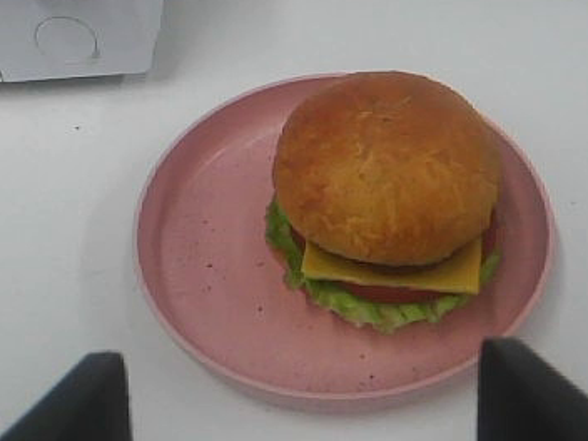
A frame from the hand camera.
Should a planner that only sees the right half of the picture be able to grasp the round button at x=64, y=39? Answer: no
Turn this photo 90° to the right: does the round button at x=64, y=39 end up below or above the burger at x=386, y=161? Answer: above
